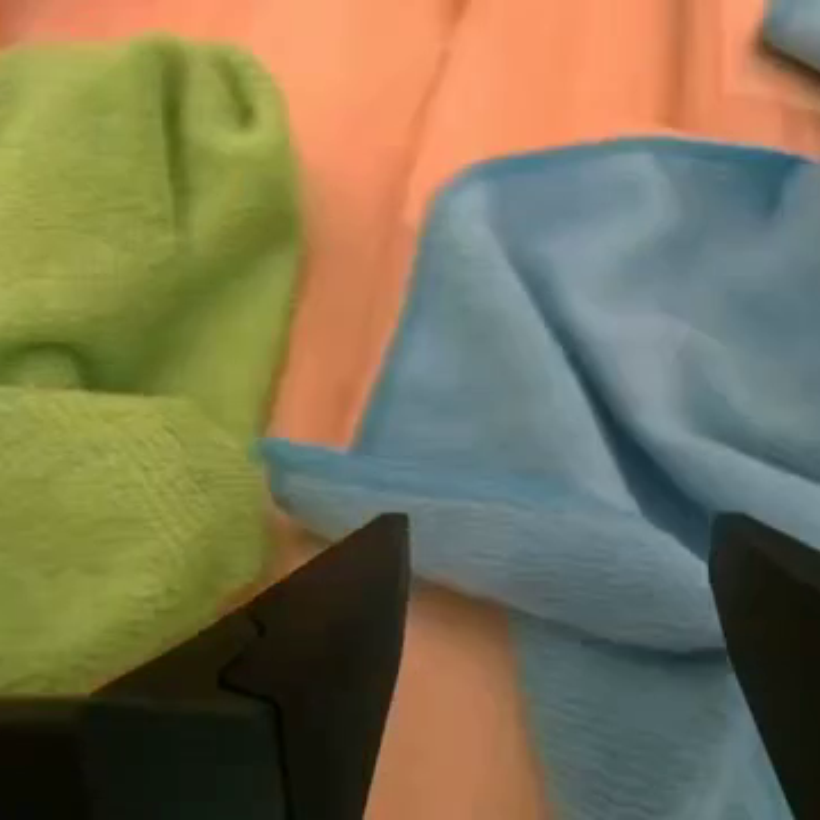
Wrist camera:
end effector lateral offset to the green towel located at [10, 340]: 10 centimeters to the left.
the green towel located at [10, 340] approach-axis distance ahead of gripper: 3 centimeters.
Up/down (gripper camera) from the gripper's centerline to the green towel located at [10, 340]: Up.
